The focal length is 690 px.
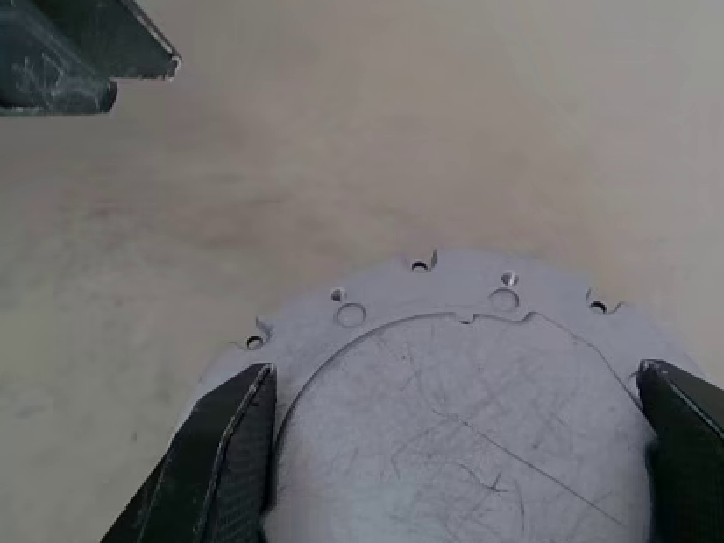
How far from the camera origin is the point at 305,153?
0.182m

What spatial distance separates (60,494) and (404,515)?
2.90 inches

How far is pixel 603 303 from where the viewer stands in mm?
113

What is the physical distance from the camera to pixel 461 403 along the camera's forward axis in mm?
98

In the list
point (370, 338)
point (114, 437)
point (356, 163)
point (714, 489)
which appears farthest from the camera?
point (356, 163)

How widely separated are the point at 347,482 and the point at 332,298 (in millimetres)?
34

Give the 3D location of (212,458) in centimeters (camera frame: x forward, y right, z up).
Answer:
(7.9, -1.7, -2.1)

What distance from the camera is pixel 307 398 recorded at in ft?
0.329

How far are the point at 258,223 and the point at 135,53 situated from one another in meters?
0.048

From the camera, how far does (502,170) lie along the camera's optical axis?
0.181 m

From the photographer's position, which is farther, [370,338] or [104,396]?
[104,396]

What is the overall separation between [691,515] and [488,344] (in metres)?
0.036

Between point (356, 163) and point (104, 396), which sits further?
point (356, 163)

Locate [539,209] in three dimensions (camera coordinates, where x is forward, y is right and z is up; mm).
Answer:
(173, 45, 16)

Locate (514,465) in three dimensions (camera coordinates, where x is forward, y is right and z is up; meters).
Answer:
(0.092, 0.021, -0.026)

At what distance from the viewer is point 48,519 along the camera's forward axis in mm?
124

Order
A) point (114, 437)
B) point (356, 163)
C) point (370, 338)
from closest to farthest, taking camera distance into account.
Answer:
point (370, 338) < point (114, 437) < point (356, 163)

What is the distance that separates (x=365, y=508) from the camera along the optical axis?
0.089 m

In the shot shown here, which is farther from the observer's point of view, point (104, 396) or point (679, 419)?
point (104, 396)

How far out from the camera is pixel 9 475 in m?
0.130

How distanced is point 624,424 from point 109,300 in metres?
0.114

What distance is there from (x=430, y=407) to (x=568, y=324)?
0.027 metres

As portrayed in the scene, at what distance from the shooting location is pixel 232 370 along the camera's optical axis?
0.357 feet
